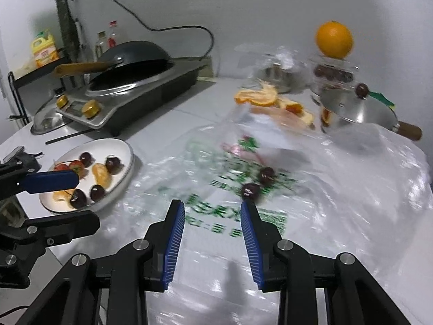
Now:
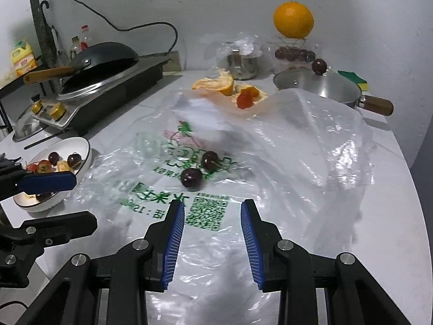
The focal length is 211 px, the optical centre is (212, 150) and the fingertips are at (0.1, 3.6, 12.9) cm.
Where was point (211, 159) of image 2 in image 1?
[269, 175]
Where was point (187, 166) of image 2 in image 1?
[242, 180]
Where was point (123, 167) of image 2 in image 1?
[174, 177]
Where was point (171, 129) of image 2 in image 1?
[230, 142]
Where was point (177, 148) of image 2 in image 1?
[231, 161]
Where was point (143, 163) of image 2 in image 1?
[196, 174]
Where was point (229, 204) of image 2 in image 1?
[288, 220]
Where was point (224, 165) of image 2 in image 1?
[279, 181]
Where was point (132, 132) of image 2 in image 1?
[185, 141]
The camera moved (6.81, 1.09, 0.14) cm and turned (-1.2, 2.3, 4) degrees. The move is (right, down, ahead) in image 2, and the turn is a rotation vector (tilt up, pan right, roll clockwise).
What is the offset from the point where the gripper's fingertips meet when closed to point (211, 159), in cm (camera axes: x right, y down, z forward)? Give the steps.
Same point in image 1: (269, 175)
Lens distortion: small
Without the rotation = (269, 175) rotated by (1.2, -2.3, -4) degrees = (261, 167)
Disparity in x = 261 - 211 = 50 px
Pixels from centre = 261 - 212 = 49 px
Depth = (focal length * move right - pixels from centre * move ahead) / disparity = (211 * 6.81 - 49 * 0.14) / 50 = (1436.91 - 6.86) / 50 = 1430.05 / 50 = 28.6 cm
Right of the camera ~ -0.1 cm
Down from the camera ~ 1.4 cm
From the fingertips = (right, down, depth) - fingertips = (-0.1, 1.4, 28.6) - (0.1, 3.6, 12.9) = (-0.2, -2.2, 15.7) cm
Between the fingers? no
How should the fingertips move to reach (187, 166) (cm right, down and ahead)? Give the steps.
Same point in image 1: (242, 180)
Lens distortion: small
Without the rotation = (242, 180) rotated by (1.2, -2.3, -4) degrees = (235, 174)
Disparity in x = 235 - 187 = 48 px
Pixels from centre = 235 - 212 = 23 px
Depth = (focal length * move right - pixels from centre * move ahead) / disparity = (211 * 6.81 - 23 * 0.14) / 48 = (1436.91 - 3.22) / 48 = 1433.69 / 48 = 29.9 cm
Right of the camera = (x - centre x) * depth / focal length = (187 - 212) * 29.9 / 211 = -3.5 cm
Down from the camera = (y - centre y) * depth / focal length = (166 - 150) * 29.9 / 211 = 2.3 cm
From the fingertips = (right, down, depth) - fingertips = (-3.5, 2.3, 29.9) - (0.1, 3.6, 12.9) = (-3.6, -1.3, 17.0) cm
Between the fingers? no
